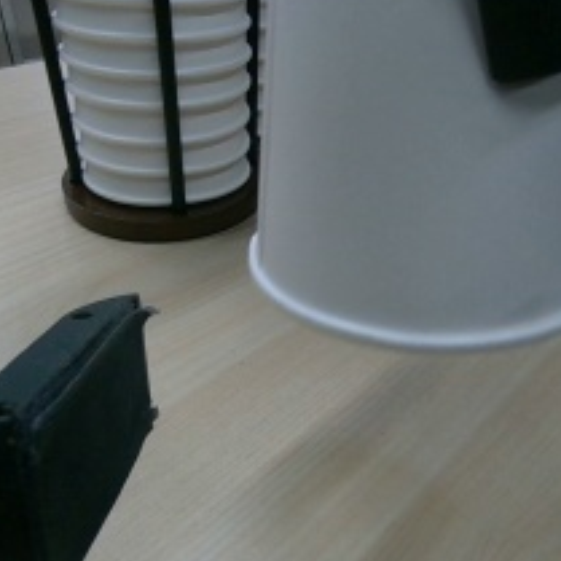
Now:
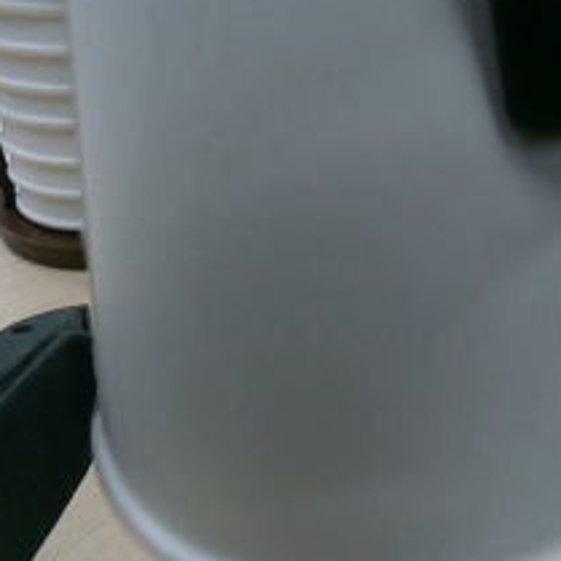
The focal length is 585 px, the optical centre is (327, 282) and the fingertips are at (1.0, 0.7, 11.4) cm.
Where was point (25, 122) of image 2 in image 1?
[98, 103]
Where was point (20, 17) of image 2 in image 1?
[103, 7]
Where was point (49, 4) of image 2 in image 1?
out of view
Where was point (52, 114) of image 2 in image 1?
[126, 97]
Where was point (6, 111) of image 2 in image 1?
[81, 93]
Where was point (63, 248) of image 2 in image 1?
[129, 221]
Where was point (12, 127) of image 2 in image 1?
[84, 108]
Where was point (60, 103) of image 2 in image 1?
[136, 87]
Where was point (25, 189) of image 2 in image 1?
[92, 165]
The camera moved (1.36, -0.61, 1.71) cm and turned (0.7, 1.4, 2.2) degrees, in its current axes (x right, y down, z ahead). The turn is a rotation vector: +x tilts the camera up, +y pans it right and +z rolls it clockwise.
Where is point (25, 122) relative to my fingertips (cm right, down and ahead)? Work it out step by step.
In image 1: (98, 103)
Lens distortion: small
Corrected for the turn = (98, 103) rotated by (-0.7, -1.4, -2.2) degrees = (76, 118)
Shift in x = 76 - 25 = 51 px
Pixels from centre = 76 - 327 = -251 px
Depth = (focal length * move right - pixels from centre * move ahead) / shift = (585 * 1.36 - (-251) * 1.71) / 51 = (795.6 - (-429.21)) / 51 = 1224.81 / 51 = 24.0 cm
Right of the camera: about -12.6 cm
Down from the camera: about -6.6 cm
From the fingertips = (right, down, depth) - fingertips = (-12.6, -6.6, 24.0) - (1.0, 0.7, 11.4) = (-13.6, -7.3, 12.6) cm
Between the fingers? no
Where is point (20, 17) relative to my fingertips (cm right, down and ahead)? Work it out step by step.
In image 1: (103, 7)
Lens distortion: small
Corrected for the turn = (103, 7) rotated by (-0.7, -1.4, -2.2) degrees = (77, 22)
Shift in x = 77 - 20 = 57 px
Pixels from centre = 77 - 327 = -250 px
Depth = (focal length * move right - pixels from centre * move ahead) / shift = (585 * 1.36 - (-250) * 1.71) / 57 = (795.6 - (-427.5)) / 57 = 1223.1 / 57 = 21.5 cm
Right of the camera: about -11.5 cm
Down from the camera: about -9.8 cm
From the fingertips = (right, down, depth) - fingertips = (-11.5, -9.8, 21.5) - (1.0, 0.7, 11.4) = (-12.5, -10.5, 10.1) cm
Between the fingers? no
